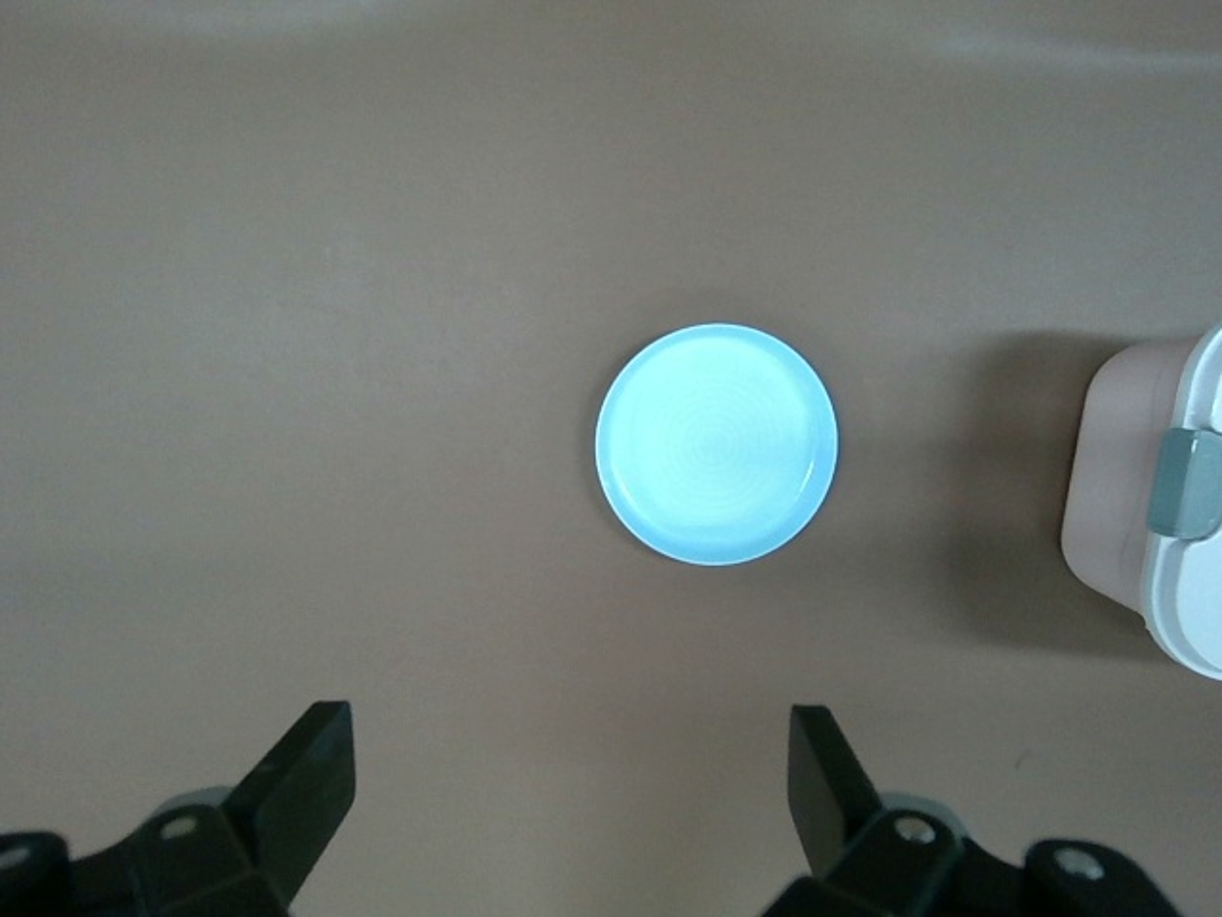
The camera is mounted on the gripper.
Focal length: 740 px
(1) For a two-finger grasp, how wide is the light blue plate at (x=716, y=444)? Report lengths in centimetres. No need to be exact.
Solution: 19 cm wide.
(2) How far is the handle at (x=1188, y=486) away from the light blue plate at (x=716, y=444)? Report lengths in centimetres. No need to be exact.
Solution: Straight line: 30 cm.
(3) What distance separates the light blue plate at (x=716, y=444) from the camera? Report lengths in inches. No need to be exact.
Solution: Roughly 23 in.
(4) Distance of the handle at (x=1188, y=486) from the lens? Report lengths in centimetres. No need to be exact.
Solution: About 43 cm.
